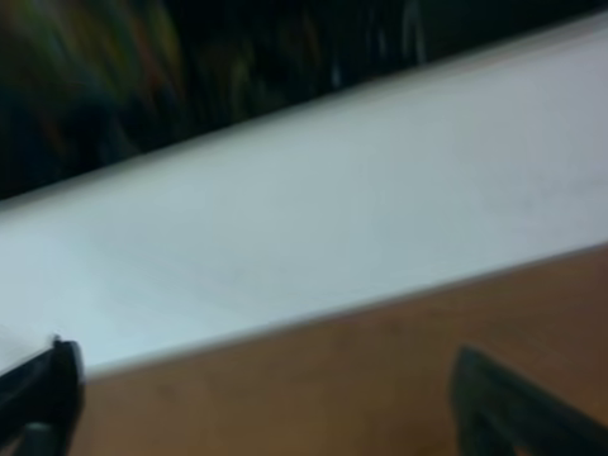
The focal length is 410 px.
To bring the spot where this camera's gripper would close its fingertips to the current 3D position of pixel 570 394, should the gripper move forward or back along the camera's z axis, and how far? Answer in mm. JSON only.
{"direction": "forward", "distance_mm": 464}

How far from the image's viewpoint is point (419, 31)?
2.268 ft

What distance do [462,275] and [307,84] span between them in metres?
0.46

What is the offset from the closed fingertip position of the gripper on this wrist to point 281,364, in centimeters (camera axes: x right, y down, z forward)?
(-3.3, 21.5, 65.8)

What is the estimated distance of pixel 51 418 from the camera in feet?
0.26

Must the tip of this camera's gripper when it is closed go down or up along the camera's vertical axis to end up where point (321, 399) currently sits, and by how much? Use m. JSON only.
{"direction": "down", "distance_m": 0.236}

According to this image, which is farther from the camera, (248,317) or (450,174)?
(248,317)

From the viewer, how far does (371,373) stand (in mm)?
677

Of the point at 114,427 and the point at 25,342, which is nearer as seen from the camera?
the point at 114,427

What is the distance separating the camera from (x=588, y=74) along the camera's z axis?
2.236 feet

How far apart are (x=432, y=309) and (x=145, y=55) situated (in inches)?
26.92

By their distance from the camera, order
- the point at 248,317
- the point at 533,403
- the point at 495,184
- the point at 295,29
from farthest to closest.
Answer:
the point at 248,317 > the point at 495,184 > the point at 295,29 > the point at 533,403

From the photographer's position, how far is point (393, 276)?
2.599 ft

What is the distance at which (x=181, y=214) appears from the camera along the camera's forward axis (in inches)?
28.04

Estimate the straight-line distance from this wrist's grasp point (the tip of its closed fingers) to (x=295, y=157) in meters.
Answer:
0.62

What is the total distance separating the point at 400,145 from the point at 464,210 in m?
0.17

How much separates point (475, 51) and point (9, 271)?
91.6cm

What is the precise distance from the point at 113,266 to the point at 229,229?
0.23m

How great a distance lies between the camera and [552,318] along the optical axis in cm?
68.5

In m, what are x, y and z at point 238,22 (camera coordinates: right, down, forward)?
(-0.109, -0.342, 0.671)

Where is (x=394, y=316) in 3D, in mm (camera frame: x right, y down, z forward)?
(168, 165, 791)

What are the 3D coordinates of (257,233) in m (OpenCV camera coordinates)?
(-0.085, 0.010, 0.738)

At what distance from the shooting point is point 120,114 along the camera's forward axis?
2.315ft

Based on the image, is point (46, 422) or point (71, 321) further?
point (71, 321)

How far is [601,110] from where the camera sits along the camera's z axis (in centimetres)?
70.5

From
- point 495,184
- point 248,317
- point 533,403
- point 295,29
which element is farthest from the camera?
point 248,317

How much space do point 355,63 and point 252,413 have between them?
60.5 cm
